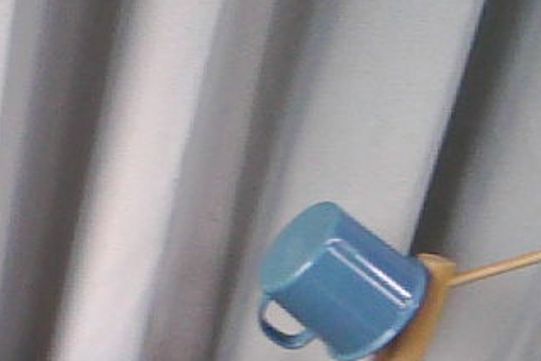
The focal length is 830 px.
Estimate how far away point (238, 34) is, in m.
0.548
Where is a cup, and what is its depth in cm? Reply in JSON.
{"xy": [329, 272], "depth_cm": 46.7}
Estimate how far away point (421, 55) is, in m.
0.564
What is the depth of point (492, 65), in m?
0.596
